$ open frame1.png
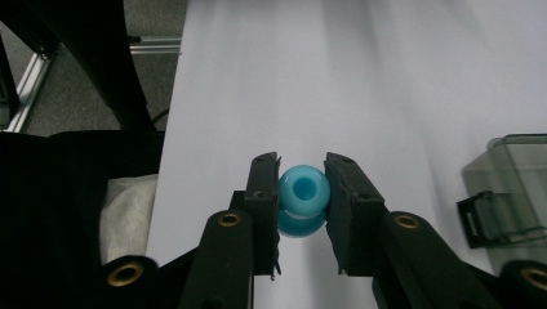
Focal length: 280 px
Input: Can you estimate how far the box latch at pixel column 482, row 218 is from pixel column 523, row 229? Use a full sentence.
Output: The estimated distance from the box latch at pixel column 482, row 218 to pixel column 523, row 229 is 0.7 in.
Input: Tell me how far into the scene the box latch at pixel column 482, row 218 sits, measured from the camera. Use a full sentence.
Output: The box latch at pixel column 482, row 218 has a depth from the camera of 5.8 in.
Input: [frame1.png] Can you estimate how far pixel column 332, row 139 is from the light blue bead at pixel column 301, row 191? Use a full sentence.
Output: The direct distance between the light blue bead at pixel column 301, row 191 and pixel column 332, row 139 works out to 4.7 in.
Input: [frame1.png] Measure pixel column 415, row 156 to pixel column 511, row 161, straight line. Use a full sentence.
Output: From pixel column 415, row 156 to pixel column 511, row 161 it is 2.1 in.
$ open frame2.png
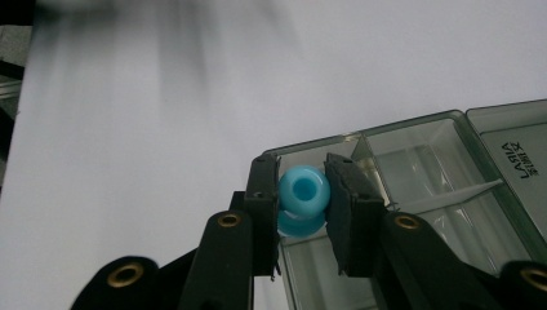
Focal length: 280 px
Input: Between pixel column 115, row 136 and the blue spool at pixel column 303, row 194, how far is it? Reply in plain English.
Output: Straight-line distance, the blue spool at pixel column 303, row 194 to pixel column 115, row 136: 8.0 in.
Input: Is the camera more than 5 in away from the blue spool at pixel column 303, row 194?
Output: No
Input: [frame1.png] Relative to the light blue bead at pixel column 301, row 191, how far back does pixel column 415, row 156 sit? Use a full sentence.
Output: The difference in camera distance, pixel column 415, row 156 minus the light blue bead at pixel column 301, row 191, is 4.1 in.
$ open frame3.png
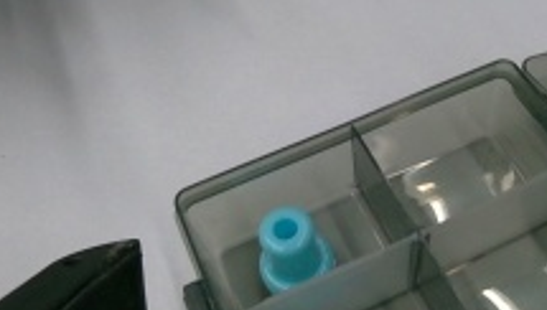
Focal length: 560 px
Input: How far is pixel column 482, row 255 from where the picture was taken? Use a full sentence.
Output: The estimated depth of pixel column 482, row 255 from the camera is 7.7 in.
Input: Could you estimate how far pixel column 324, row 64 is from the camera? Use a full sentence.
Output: Seen from the camera, pixel column 324, row 64 lies at a depth of 10.6 in.
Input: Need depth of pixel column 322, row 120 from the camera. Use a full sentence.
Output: The estimated depth of pixel column 322, row 120 from the camera is 9.8 in.
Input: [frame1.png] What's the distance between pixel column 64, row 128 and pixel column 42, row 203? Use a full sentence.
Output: The distance of pixel column 64, row 128 from pixel column 42, row 203 is about 36.2 in.
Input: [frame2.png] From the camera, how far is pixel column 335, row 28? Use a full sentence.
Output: In camera coordinates, pixel column 335, row 28 has a depth of 10.6 in.
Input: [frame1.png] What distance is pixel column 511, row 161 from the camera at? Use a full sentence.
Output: In camera coordinates, pixel column 511, row 161 has a depth of 5.4 in.
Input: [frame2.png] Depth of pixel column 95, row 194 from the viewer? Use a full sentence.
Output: Looking through the camera, pixel column 95, row 194 is about 8.2 in away.
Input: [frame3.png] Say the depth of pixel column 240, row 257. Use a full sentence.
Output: The camera sees pixel column 240, row 257 at a depth of 8.4 in.
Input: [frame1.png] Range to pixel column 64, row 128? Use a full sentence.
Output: Looking through the camera, pixel column 64, row 128 is about 38.1 in away.
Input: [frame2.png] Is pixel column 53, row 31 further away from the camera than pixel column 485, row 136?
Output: Yes
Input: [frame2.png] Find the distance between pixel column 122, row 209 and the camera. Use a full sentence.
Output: The estimated depth of pixel column 122, row 209 from the camera is 7.9 in.
